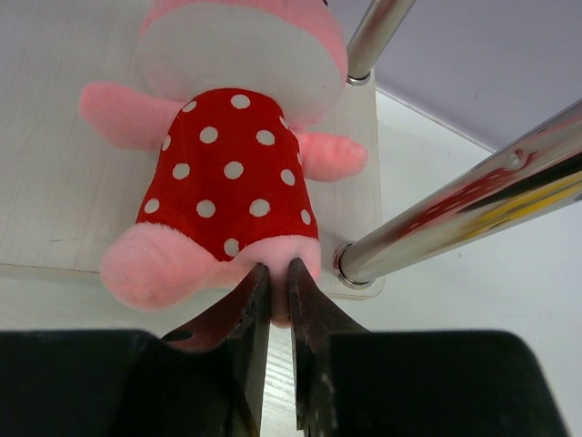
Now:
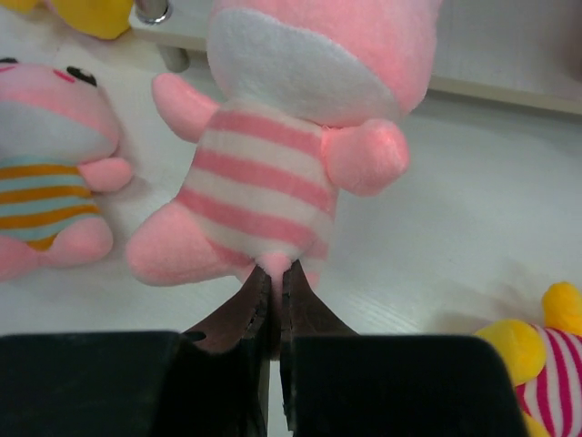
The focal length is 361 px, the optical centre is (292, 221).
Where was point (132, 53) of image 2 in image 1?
out of view
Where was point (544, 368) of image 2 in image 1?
out of view
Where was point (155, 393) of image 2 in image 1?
on the gripper
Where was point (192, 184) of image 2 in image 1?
moved
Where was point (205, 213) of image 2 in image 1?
moved
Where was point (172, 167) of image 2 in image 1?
out of view
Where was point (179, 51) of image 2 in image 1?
out of view
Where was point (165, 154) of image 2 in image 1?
out of view
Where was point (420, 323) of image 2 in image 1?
out of view
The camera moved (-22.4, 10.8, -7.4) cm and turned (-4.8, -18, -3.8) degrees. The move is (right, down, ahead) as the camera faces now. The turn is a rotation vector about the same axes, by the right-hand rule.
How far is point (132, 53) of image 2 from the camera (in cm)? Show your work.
Match in image 1: out of view, so can't triangulate
Depth ≈ 36.5 cm
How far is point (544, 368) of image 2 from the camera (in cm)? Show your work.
Match in image 1: out of view, so can't triangulate
Depth ≈ 23.2 cm
